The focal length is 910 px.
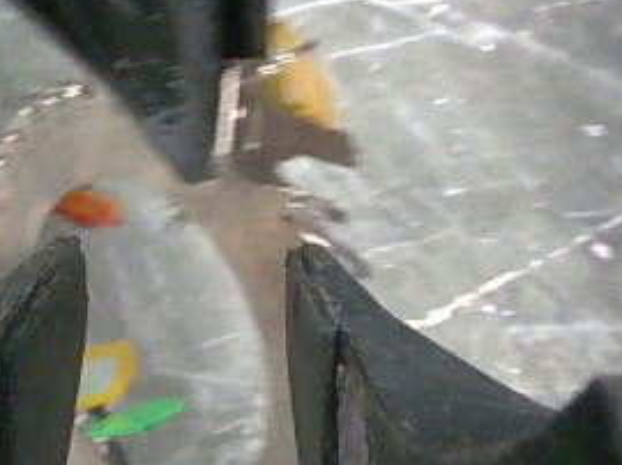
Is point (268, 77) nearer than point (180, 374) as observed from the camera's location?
Yes

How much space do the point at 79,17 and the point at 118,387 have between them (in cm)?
30.4

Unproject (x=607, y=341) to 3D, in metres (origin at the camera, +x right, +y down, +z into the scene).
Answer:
(0.139, 0.051, 0.450)

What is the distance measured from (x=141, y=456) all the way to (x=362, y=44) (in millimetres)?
240

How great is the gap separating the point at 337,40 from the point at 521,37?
3.68 inches

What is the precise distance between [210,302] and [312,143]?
0.931 ft

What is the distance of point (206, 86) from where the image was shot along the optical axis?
0.589ft

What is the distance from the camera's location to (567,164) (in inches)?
18.07

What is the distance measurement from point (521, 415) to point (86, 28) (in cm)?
14.0

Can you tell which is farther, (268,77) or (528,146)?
(528,146)

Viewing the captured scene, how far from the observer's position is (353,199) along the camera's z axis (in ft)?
1.528

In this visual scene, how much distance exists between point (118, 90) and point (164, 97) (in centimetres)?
1.3

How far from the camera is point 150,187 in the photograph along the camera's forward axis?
0.213m

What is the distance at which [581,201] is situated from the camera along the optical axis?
0.457m

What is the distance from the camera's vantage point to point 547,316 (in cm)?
45.3

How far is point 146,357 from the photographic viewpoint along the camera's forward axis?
0.466 metres

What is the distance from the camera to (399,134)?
0.467m

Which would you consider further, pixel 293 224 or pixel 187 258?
pixel 187 258

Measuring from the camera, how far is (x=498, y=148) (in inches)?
18.21

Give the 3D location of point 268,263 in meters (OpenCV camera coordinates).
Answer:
(-0.009, 0.006, 0.191)

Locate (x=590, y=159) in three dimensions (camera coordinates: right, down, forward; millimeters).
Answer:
(136, -37, 459)
